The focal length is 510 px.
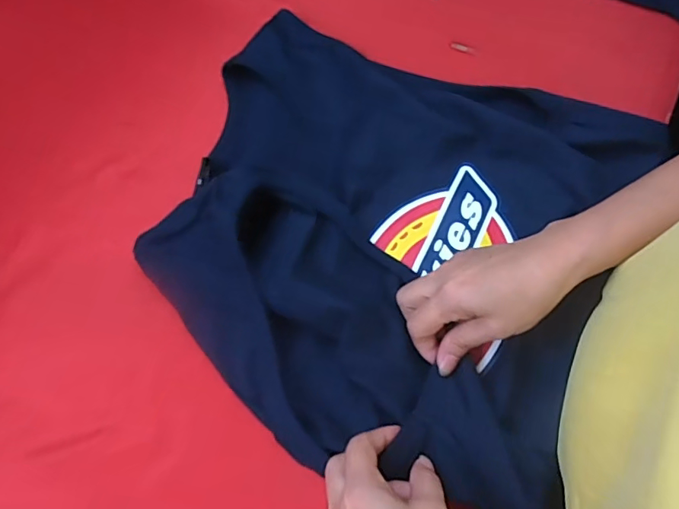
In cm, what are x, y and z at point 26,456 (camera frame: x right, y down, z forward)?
(-21.2, 13.8, 41.3)

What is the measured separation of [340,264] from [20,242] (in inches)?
10.78

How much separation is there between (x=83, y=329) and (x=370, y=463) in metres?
0.258

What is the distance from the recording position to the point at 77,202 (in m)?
0.484

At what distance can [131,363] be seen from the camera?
430mm

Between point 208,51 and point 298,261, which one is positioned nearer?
point 298,261

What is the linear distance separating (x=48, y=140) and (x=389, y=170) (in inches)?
12.63

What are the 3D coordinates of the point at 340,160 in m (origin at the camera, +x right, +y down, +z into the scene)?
(0.004, -0.086, 0.459)

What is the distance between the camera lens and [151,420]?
1.360ft

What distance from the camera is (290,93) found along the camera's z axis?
47.6 cm

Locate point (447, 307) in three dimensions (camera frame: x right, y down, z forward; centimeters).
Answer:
(7.6, 3.5, 34.2)

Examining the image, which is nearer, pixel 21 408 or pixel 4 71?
pixel 21 408

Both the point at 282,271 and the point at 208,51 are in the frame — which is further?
the point at 208,51

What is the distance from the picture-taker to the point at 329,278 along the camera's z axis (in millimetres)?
400

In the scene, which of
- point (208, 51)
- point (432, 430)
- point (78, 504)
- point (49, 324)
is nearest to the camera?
point (432, 430)

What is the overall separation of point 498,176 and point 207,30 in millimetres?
346

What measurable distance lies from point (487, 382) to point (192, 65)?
0.413 m

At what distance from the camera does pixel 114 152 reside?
50.1cm

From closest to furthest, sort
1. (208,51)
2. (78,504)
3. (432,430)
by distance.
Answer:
(432,430) < (78,504) < (208,51)

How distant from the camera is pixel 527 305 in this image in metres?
0.325

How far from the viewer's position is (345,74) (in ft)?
1.540

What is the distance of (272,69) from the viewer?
1.585 ft

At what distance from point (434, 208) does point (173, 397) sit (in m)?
0.249
